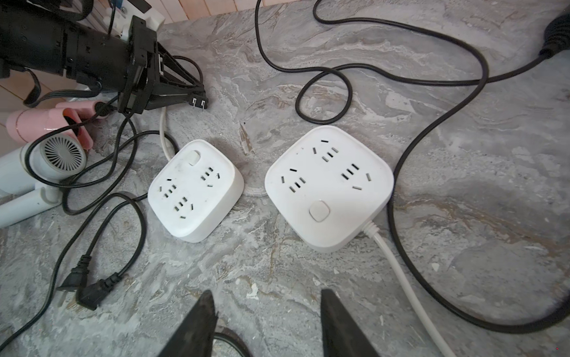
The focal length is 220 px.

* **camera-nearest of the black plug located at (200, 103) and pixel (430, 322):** pixel (430, 322)
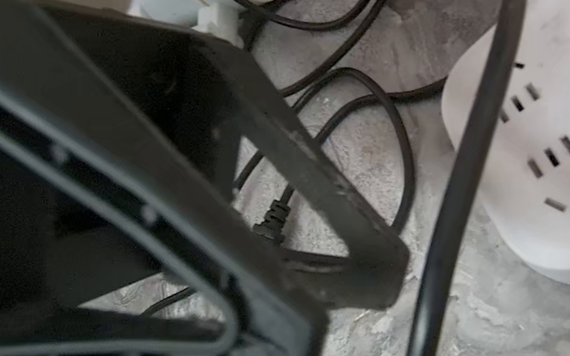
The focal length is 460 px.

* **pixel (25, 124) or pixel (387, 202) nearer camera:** pixel (25, 124)
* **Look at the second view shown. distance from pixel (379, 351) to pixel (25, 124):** 0.16 meters
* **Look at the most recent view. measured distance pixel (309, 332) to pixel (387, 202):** 0.16 meters
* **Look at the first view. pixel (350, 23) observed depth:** 0.34 meters
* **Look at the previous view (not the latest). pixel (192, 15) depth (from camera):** 0.52 meters
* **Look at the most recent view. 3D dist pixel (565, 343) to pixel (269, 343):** 0.13 meters
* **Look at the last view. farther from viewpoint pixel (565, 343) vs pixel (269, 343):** pixel (565, 343)
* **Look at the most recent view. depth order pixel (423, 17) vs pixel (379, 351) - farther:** pixel (423, 17)
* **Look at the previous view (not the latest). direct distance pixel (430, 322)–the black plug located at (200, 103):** 0.34 meters
